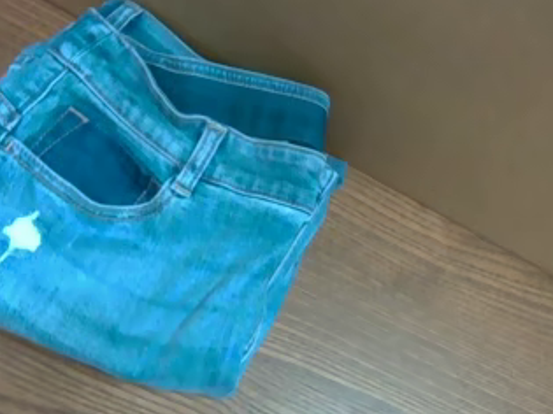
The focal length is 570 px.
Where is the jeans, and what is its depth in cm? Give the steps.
Pixel: (107, 216)
Endpoints: (45, 346), (186, 46)
Size in pixels = sqrt((186 - 45)^2 + (346 - 46)^2) = 331 px
True size ≈ 20.6 cm
Distance from the camera = focal length * true size / size in pixels = 570 * 20.6 / 331 = 35.5 cm
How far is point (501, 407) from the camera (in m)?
0.435
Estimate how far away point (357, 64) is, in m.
0.355
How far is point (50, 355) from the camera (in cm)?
34.9
